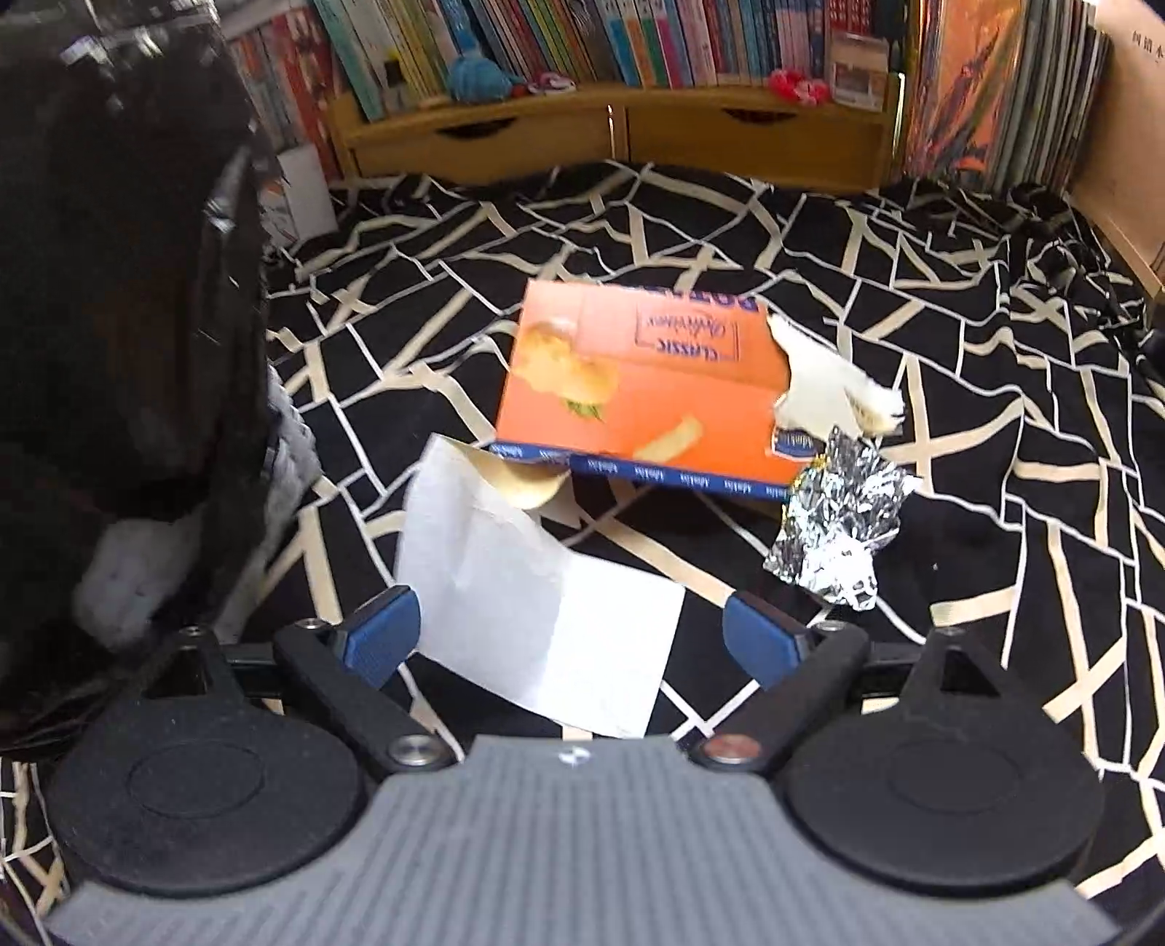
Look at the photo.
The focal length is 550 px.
The real-world width of the snack box is close to 10.8 cm.
Of the bookshelf seen at (734, 129) and the snack box, the more distant from the viewpoint is the bookshelf.
